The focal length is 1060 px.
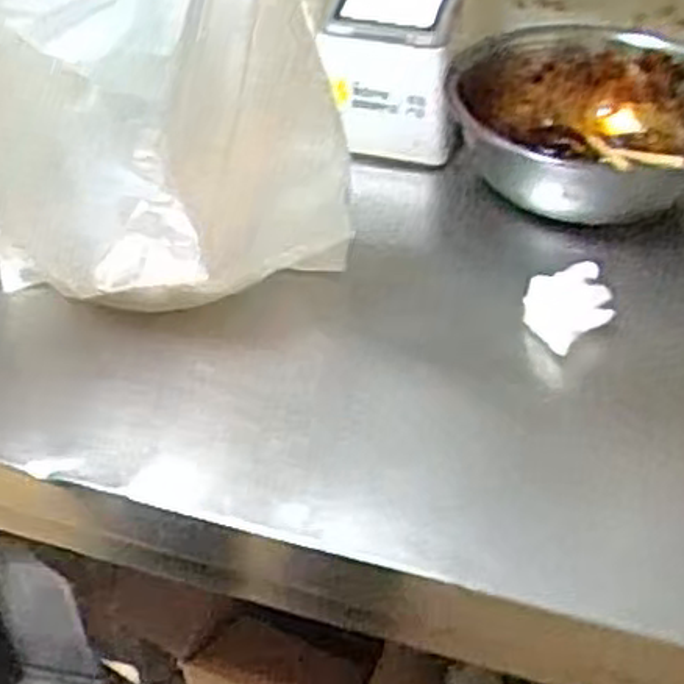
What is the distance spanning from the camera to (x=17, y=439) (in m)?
0.512

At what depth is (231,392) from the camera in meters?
0.553

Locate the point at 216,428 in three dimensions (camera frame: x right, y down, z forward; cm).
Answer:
(-6.3, 4.3, 52.8)

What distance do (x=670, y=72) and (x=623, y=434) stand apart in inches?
10.43

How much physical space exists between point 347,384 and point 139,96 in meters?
0.192

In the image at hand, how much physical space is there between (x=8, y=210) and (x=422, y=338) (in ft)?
0.754

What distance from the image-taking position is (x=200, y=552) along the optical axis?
50.4 cm

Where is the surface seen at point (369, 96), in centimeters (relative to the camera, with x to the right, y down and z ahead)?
(1.8, -16.3, 70.8)

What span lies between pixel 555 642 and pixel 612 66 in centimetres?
43.6

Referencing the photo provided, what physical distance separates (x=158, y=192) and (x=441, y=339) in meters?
0.186

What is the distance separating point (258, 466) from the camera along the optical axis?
0.505 metres

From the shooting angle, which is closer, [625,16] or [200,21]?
[200,21]

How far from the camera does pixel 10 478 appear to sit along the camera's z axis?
0.507 metres

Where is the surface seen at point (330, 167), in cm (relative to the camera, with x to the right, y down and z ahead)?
(-0.6, -8.6, 52.8)

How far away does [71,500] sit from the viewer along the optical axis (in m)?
0.503

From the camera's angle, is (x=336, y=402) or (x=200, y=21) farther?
(x=336, y=402)

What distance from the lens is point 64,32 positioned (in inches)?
16.79

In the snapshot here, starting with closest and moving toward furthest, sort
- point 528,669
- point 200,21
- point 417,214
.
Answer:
1. point 200,21
2. point 528,669
3. point 417,214

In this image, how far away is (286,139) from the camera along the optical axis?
0.505 meters

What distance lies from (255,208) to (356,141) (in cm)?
21.6

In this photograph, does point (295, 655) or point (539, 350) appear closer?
point (539, 350)

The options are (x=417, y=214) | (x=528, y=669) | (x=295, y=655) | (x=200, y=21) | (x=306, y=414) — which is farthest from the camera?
(x=295, y=655)

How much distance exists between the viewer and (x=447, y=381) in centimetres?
56.2
